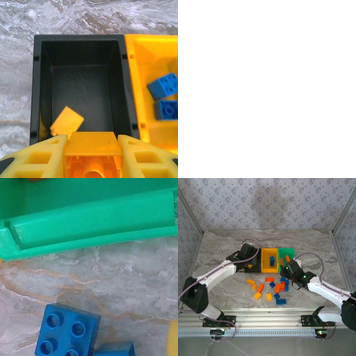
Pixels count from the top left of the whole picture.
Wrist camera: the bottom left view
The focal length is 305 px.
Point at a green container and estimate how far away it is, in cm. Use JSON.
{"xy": [99, 221], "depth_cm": 16.5}
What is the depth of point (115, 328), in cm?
18.9
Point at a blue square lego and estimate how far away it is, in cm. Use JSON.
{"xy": [68, 333], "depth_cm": 17.9}
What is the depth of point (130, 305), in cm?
18.9
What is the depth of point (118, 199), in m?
0.16
